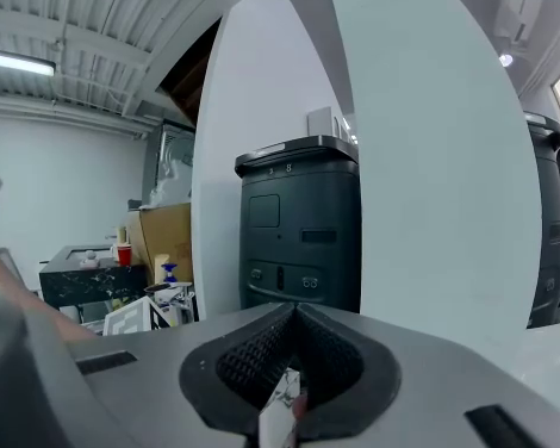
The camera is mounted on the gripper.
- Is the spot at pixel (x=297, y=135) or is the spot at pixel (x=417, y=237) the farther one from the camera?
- the spot at pixel (x=297, y=135)
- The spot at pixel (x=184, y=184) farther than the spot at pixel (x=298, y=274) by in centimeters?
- about 99.9 centimetres
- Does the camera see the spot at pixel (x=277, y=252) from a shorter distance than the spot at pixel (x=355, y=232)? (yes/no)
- no
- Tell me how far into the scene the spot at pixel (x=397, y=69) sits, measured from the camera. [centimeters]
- about 15.3 centimetres
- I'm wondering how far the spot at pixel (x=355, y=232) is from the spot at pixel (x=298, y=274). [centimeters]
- about 24.3 centimetres
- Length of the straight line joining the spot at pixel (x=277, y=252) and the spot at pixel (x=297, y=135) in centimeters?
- about 131.6 centimetres
